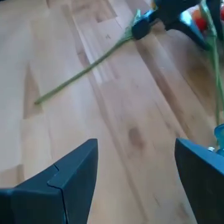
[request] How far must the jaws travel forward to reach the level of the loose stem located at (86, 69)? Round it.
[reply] 26 cm
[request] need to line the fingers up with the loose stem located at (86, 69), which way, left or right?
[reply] left
